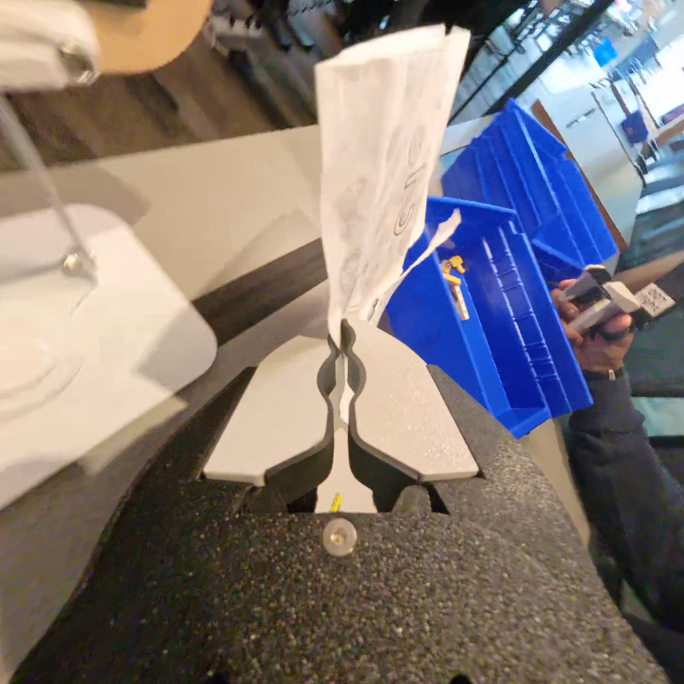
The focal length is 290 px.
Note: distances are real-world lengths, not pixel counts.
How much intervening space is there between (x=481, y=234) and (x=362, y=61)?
42.8 centimetres

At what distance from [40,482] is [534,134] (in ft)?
2.904

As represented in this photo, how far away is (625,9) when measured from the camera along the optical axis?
3865 millimetres

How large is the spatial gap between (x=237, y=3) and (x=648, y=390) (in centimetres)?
263.3

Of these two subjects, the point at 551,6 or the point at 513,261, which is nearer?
the point at 513,261

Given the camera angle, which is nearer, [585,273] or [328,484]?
[328,484]

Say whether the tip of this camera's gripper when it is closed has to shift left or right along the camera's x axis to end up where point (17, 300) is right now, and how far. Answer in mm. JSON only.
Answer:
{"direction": "left", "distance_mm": 218}

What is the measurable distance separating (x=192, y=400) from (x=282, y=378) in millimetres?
183

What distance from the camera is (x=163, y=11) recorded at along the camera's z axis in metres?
0.127

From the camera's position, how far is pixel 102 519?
19.2cm

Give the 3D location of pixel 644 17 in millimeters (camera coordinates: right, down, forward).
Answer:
(4021, -4310, 3813)

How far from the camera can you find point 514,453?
0.068m

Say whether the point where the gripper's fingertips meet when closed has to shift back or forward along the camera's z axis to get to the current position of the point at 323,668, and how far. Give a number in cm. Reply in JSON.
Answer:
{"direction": "back", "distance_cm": 10.7}

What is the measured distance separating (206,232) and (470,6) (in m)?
1.951

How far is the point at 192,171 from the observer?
29.1 cm

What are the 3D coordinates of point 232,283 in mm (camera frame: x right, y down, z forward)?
(-107, -58, 280)

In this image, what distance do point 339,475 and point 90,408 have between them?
0.208 metres

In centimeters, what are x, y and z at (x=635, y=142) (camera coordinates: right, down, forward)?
(292.8, -199.5, 286.8)

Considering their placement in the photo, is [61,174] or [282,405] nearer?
[282,405]

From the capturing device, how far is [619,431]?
1.457 ft

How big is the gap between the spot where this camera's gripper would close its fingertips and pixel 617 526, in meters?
0.605

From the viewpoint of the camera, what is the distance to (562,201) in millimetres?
620

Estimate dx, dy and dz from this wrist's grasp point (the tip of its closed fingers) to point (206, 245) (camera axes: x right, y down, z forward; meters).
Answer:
(-0.130, -0.083, 0.133)

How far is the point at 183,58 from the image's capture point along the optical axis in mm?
1317

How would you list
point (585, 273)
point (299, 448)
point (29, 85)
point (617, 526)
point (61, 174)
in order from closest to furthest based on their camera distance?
point (299, 448) → point (29, 85) → point (61, 174) → point (585, 273) → point (617, 526)

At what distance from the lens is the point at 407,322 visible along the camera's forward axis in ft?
1.112

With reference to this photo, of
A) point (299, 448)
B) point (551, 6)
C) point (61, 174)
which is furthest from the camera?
point (551, 6)
